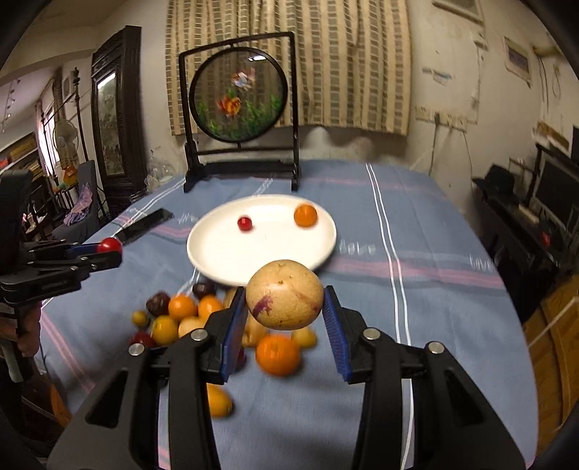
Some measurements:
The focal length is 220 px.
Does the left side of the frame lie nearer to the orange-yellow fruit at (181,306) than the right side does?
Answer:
yes
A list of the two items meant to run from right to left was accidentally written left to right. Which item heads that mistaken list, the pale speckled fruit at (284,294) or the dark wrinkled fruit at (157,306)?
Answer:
the dark wrinkled fruit
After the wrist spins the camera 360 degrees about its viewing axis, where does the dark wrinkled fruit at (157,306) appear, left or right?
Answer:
left
